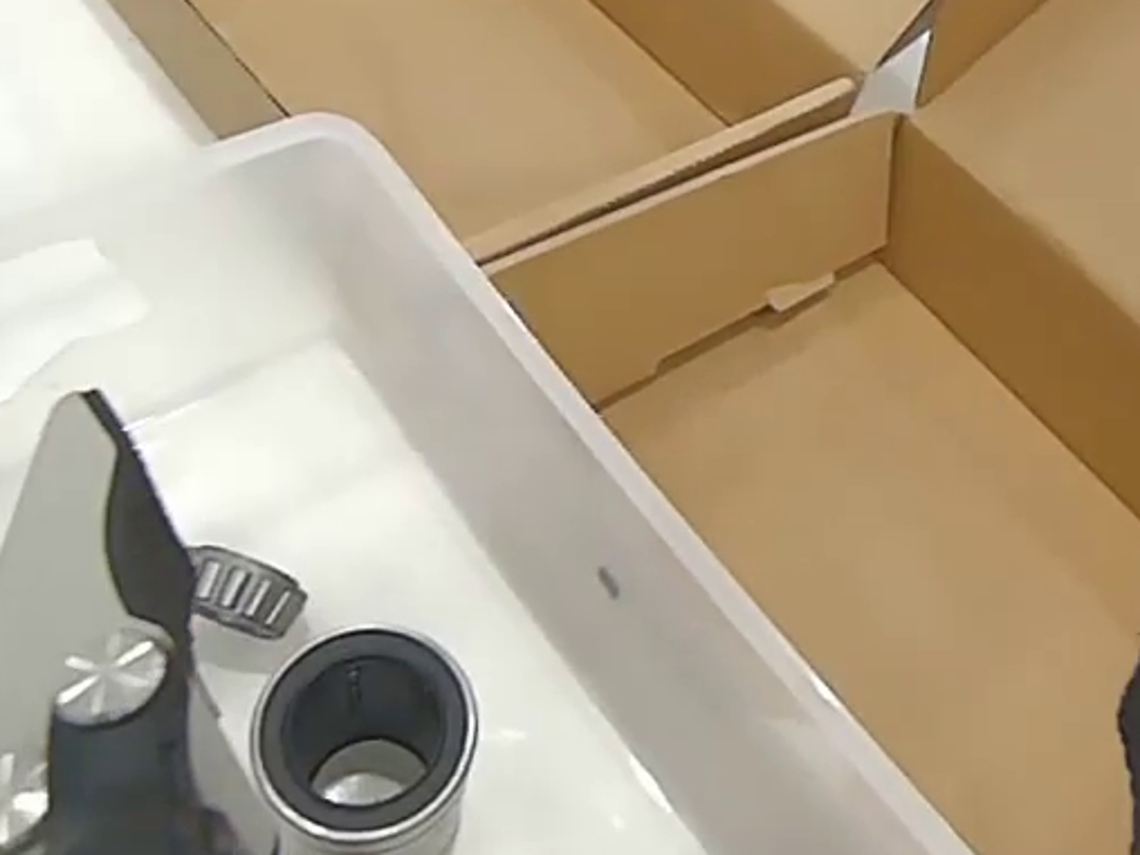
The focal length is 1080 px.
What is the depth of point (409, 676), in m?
0.267
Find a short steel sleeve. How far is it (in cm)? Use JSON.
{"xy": [369, 759], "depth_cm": 28.9}
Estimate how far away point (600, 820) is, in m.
0.310
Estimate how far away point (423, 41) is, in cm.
49.3
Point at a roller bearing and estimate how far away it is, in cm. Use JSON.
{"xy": [243, 589], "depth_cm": 29.5}
